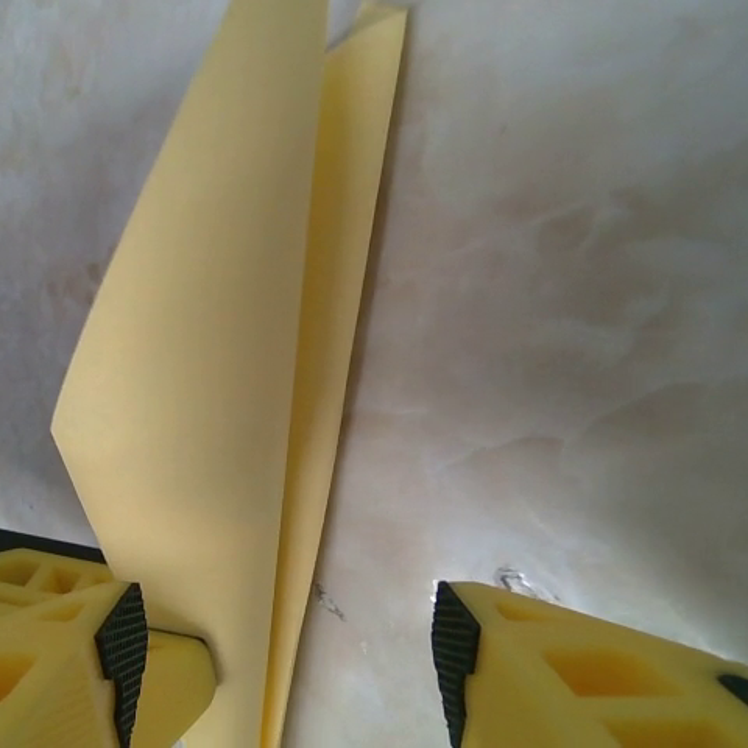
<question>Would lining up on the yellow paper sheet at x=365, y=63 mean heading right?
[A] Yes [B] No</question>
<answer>A</answer>
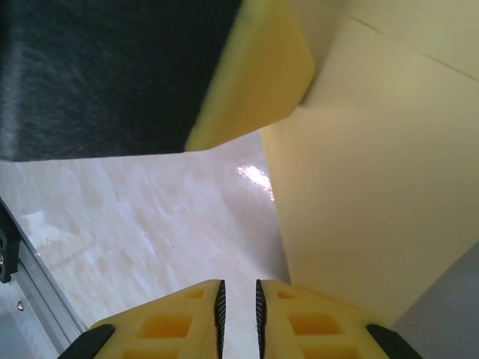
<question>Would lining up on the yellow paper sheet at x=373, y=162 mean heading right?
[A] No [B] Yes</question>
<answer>B</answer>
